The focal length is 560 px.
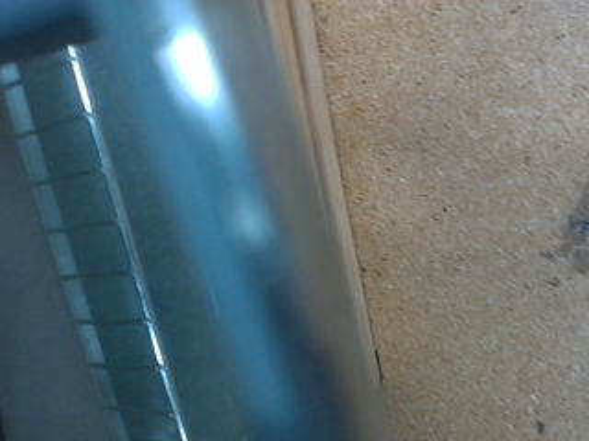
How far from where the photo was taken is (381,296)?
0.989ft

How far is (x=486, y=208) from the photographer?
261 millimetres

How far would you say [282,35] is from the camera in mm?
251

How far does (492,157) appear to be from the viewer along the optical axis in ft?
0.834

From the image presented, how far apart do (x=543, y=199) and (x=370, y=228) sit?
85 millimetres

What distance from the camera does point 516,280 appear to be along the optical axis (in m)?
0.263

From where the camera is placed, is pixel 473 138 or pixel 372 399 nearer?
pixel 473 138

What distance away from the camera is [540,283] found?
0.847 ft

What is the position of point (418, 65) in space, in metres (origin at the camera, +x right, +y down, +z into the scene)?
(0.053, -0.071, 0.260)

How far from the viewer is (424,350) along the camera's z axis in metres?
0.297

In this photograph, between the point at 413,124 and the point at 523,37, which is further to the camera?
the point at 413,124

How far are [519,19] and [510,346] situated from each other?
149mm

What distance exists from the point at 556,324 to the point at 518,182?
0.223 ft

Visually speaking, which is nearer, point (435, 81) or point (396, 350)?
point (435, 81)

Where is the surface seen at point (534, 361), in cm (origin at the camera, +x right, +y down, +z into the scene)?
(10.9, 6.7, 26.9)

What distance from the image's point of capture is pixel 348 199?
0.296 meters

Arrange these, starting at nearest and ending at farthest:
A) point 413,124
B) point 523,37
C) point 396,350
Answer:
point 523,37, point 413,124, point 396,350

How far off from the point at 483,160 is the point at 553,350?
94mm

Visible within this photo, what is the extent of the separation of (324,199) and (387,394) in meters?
0.120

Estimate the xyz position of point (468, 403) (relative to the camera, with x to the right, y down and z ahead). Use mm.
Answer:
(85, 95, 292)

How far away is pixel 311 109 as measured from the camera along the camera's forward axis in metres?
0.271

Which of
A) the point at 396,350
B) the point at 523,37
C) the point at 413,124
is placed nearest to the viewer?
the point at 523,37

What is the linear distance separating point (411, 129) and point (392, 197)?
35 millimetres
